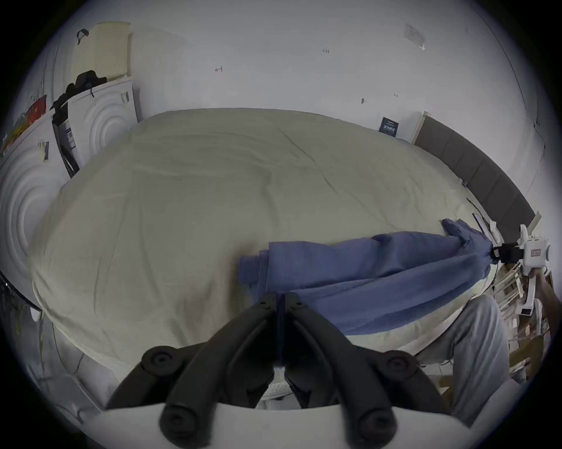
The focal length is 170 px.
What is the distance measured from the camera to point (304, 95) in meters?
0.855

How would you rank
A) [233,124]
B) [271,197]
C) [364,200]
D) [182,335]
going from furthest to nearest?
[233,124], [364,200], [271,197], [182,335]

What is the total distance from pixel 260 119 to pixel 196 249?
0.610 m

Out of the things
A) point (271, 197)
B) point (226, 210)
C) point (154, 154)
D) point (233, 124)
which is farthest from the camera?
point (233, 124)

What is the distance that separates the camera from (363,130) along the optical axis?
0.796 m

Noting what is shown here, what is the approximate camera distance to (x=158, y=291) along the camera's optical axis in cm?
14.0

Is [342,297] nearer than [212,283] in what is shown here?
Yes

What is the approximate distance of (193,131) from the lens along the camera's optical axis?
0.439 m

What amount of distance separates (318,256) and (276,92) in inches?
43.60

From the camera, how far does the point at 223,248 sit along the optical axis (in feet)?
0.617

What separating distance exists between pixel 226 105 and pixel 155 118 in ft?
1.511

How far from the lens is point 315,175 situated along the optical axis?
32.0cm

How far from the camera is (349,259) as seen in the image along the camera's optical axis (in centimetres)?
16.2

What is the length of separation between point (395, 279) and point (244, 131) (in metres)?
0.521

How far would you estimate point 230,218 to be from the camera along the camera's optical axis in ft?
0.717

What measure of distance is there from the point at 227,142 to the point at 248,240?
31.4 cm

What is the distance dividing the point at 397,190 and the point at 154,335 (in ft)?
1.729

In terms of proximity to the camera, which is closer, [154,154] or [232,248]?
[232,248]

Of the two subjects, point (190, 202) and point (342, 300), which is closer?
point (342, 300)

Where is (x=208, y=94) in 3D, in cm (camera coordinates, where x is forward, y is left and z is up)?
(78.6, 47.0, 84.7)

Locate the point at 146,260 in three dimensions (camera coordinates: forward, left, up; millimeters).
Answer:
(158, 168, -44)

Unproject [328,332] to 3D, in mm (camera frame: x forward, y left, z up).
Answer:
(65, -22, -50)

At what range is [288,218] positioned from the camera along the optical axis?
233 millimetres
